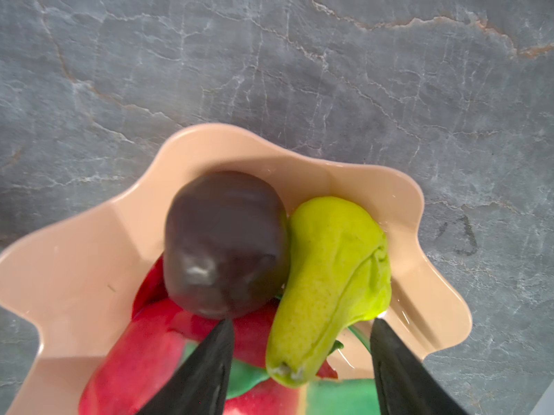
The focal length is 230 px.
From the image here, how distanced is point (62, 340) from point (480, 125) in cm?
31.0

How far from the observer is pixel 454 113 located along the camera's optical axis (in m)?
0.169

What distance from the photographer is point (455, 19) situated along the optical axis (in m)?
0.152

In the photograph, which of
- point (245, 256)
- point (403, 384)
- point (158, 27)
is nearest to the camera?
point (403, 384)

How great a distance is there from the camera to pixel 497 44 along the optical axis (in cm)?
15.7

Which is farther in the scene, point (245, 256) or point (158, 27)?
point (158, 27)

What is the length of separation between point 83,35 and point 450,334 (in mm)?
276

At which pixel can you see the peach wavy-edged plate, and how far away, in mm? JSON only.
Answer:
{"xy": [73, 269], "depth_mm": 126}

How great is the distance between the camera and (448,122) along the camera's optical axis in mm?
170

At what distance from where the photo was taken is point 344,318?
0.299 feet

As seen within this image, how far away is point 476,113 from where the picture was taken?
170 mm

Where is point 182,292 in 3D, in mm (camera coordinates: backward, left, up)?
(-93, 35, -30)

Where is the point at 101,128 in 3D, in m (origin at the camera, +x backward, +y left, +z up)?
(-0.158, 0.110, 0.047)

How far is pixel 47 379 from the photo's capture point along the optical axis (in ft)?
0.453

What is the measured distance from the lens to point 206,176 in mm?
100

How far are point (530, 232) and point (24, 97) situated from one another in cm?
40.6

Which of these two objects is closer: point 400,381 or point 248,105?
point 400,381

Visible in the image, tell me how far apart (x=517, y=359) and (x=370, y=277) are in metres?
0.308
